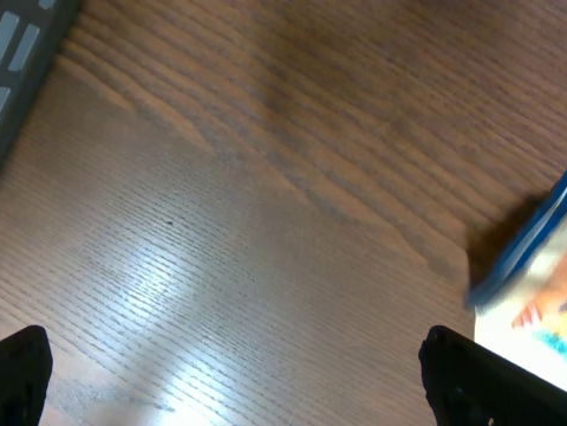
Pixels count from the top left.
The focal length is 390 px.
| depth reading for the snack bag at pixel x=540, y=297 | 22 centimeters |
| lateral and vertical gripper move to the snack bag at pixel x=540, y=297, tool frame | 18 centimeters to the right / 7 centimeters down |
